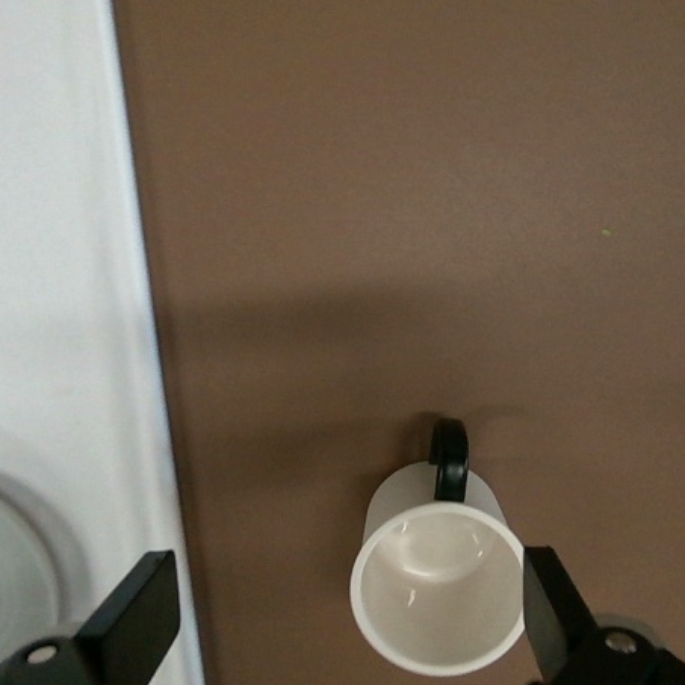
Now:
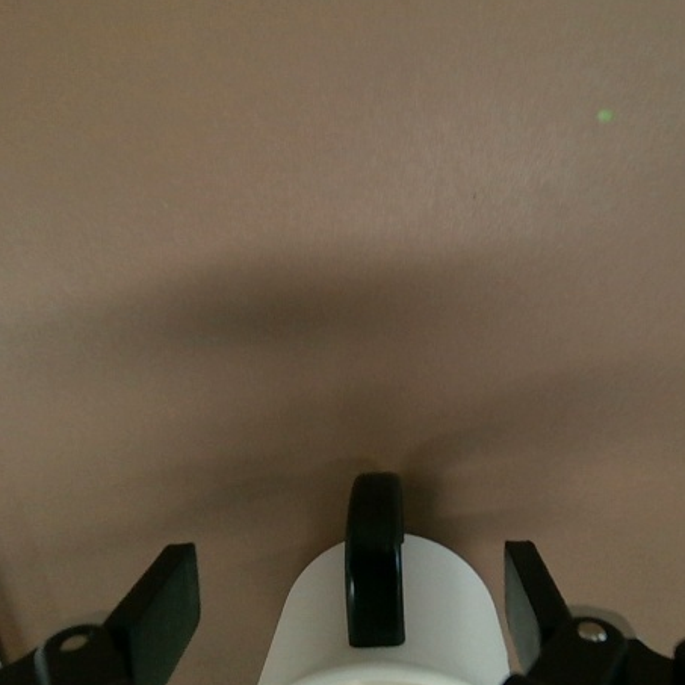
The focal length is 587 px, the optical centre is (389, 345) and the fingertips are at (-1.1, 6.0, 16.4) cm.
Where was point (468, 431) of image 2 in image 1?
[501, 405]
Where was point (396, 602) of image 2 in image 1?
[464, 484]
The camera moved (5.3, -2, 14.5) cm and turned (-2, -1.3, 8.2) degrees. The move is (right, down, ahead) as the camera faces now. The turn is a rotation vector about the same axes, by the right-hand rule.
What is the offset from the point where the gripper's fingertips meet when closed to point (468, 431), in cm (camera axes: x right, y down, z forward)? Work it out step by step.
Match in image 1: (501, 405)
Lens distortion: small
Corrected for the turn = (501, 405) rotated by (2, 1.3, -8.2) degrees = (521, 367)
Disparity in y = 367 - 431 = -64 px
Pixels from centre = 367 - 345 = 22 px
Depth = (focal length * move down - pixels from centre * move ahead) / disparity = (587 * (-2) - 22 * 14.5) / (-64) = (-1174 - 319) / (-64) = -1493 / (-64) = 23.3 cm
Right of the camera = (x - centre x) * depth / focal length = (468 - 389) * 23.3 / 587 = 3.1 cm
Down from the camera = (y - centre y) * depth / focal length = (431 - 345) * 23.3 / 587 = 3.4 cm
From the fingertips = (right, down, depth) - fingertips = (3.1, 3.4, 23.3) - (-1.1, 6.0, 16.4) = (4.2, -2.6, 6.9) cm
Between the fingers? no
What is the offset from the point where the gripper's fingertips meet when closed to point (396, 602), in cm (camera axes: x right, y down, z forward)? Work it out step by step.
Match in image 1: (464, 484)
Lens distortion: small
Corrected for the turn = (464, 484) rotated by (2, 1.3, -8.2) degrees = (494, 450)
Disparity in y = 450 - 602 = -152 px
Pixels from centre = 450 - 345 = 105 px
Depth = (focal length * move down - pixels from centre * move ahead) / disparity = (587 * (-2) - 105 * 14.5) / (-152) = (-1174 - 1522.5) / (-152) = -2696.5 / (-152) = 17.7 cm
Right of the camera = (x - centre x) * depth / focal length = (396 - 389) * 17.7 / 587 = 0.2 cm
Down from the camera = (y - centre y) * depth / focal length = (602 - 345) * 17.7 / 587 = 7.7 cm
From the fingertips = (right, down, depth) - fingertips = (0.2, 7.7, 17.7) - (-1.1, 6.0, 16.4) = (1.3, 1.7, 1.3) cm
Between the fingers? no
